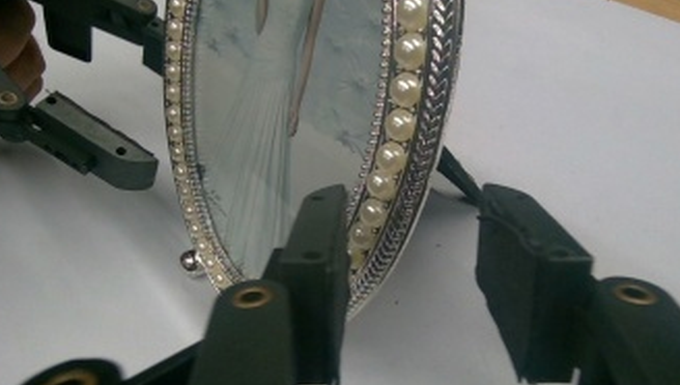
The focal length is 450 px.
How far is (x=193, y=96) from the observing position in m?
0.178

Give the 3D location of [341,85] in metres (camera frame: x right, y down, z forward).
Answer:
(0.001, -0.029, 0.125)

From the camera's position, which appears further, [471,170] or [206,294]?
[471,170]

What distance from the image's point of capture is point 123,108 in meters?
0.285

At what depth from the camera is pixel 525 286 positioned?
7.4cm

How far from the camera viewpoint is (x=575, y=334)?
0.071 metres

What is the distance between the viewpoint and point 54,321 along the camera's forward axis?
0.624ft

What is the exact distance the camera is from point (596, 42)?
0.309m

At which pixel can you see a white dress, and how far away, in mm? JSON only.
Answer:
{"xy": [278, 100], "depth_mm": 146}

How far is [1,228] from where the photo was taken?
0.226 metres

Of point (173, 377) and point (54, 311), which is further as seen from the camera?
point (54, 311)

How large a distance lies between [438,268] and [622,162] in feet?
0.408

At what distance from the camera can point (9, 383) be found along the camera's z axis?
17.5 centimetres

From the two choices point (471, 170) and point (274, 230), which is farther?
point (471, 170)

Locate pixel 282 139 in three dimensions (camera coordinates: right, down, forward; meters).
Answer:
(-0.017, -0.017, 0.143)

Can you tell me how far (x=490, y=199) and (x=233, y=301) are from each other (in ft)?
0.179
